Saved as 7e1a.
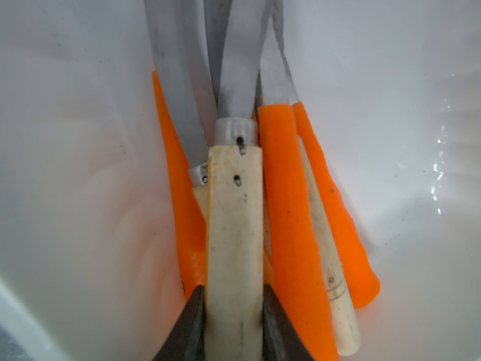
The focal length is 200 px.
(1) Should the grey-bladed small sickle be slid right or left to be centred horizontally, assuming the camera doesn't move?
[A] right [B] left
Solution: [A] right
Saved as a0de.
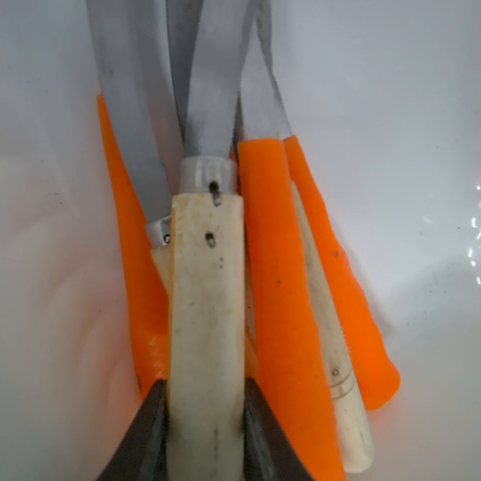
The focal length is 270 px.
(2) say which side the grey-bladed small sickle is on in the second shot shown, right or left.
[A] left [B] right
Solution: [A] left
